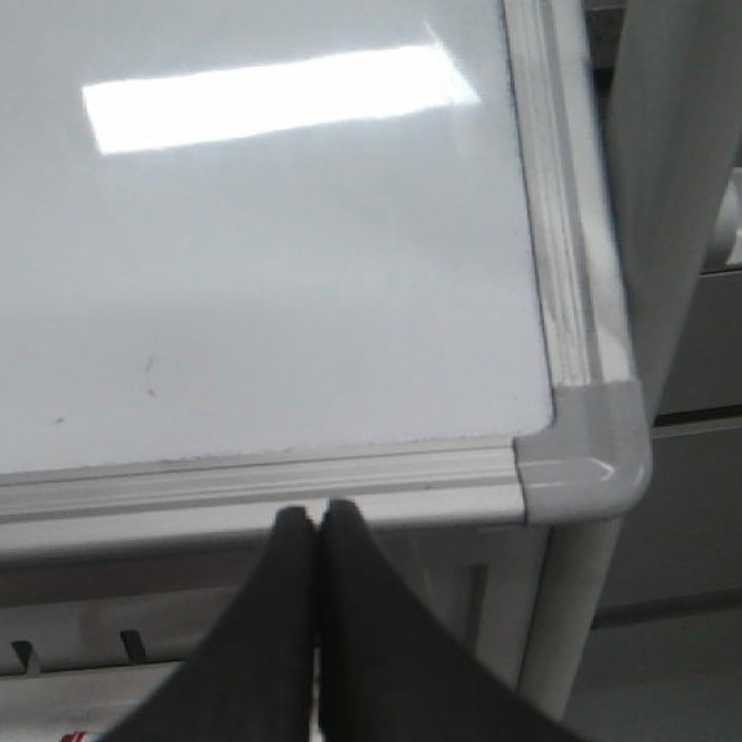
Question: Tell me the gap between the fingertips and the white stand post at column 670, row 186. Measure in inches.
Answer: 4.5

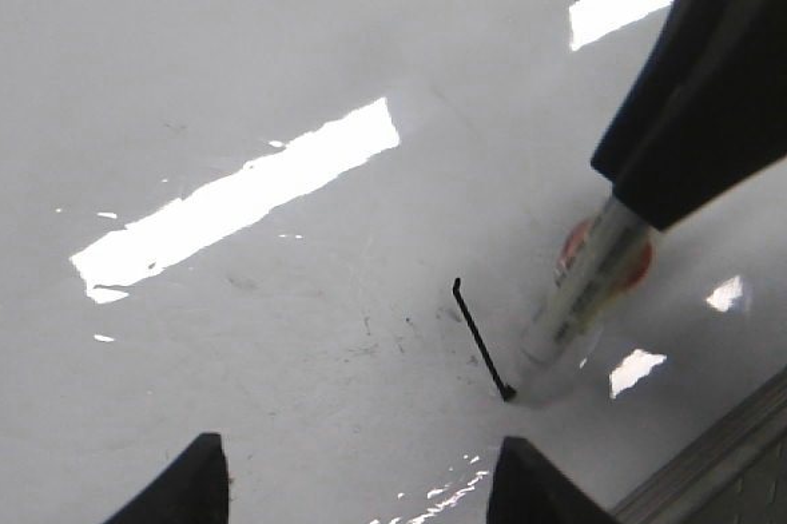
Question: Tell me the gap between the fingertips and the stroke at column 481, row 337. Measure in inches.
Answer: 6.0

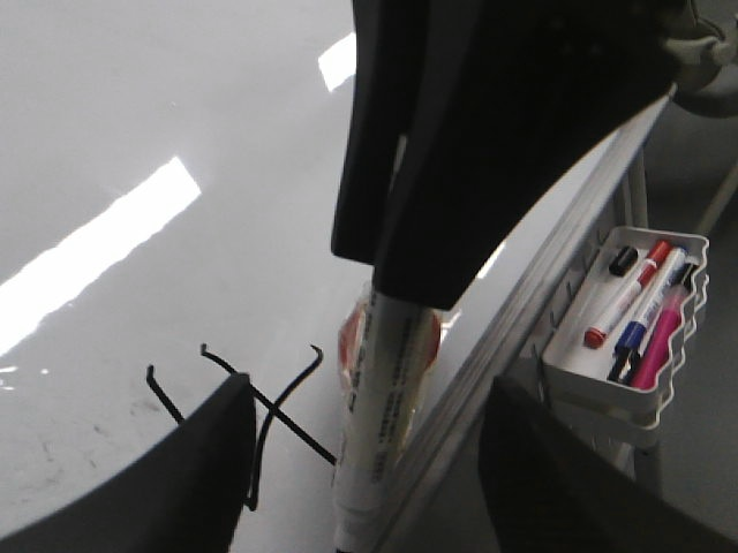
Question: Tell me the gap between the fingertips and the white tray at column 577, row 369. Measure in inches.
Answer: 15.5

